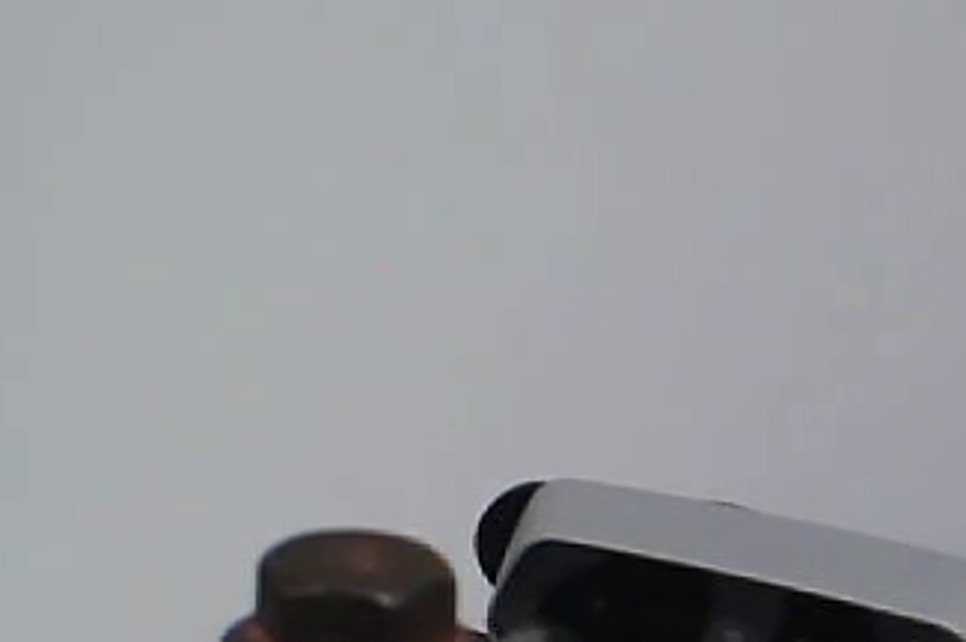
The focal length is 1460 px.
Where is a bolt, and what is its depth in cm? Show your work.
Position in the image: (355, 607)
Opposite edges: (255, 590), (457, 604)
Size in pixels = sqrt((457 - 255)**2 + (604 - 590)**2) = 202 px
Actual size ~ 1.5 cm
Depth = focal length * actual size / size in pixels = 1460 * 1.5 / 202 = 10.8 cm
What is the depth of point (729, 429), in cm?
59.1
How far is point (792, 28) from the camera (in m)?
0.536
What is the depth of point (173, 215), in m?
0.608
